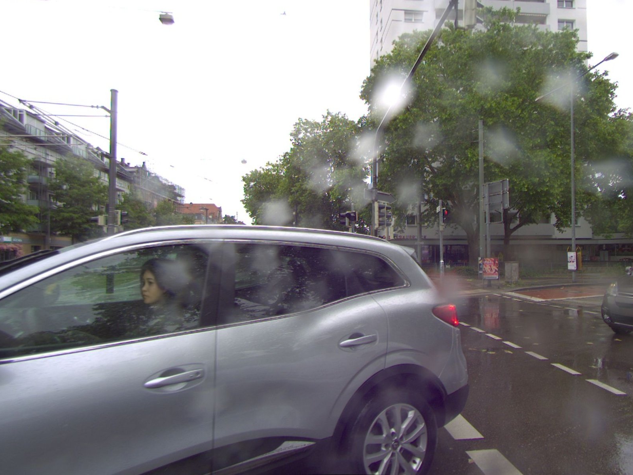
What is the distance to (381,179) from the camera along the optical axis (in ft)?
107

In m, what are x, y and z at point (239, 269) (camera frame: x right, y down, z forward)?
(-0.41, 0.16, 2.11)

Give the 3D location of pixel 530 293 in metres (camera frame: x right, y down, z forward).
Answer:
(7.77, 1.94, 13.62)

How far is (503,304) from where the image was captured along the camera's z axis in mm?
16816

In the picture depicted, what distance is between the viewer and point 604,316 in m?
6.35

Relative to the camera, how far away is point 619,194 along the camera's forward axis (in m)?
37.1

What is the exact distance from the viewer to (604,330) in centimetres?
634

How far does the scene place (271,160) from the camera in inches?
2883

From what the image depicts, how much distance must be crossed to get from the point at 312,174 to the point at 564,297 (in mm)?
45113

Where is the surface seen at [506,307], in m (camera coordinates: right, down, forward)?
(8.48, 3.00, 16.86)

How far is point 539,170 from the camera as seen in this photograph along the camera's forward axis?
74.7 ft

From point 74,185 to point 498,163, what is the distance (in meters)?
47.0

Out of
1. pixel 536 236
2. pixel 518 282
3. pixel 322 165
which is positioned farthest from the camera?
pixel 322 165

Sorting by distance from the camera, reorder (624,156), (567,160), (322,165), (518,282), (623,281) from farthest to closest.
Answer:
(322,165), (624,156), (567,160), (518,282), (623,281)

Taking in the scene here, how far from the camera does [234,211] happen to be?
7.34 feet

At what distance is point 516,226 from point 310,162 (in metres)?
28.3

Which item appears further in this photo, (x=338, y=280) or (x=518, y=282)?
(x=518, y=282)

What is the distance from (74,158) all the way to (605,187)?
67.4 metres

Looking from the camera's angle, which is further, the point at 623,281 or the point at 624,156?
the point at 624,156

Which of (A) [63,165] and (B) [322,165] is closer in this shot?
(A) [63,165]

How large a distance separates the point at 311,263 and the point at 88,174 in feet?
186

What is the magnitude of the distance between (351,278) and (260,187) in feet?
233

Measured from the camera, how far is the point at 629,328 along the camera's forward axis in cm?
615
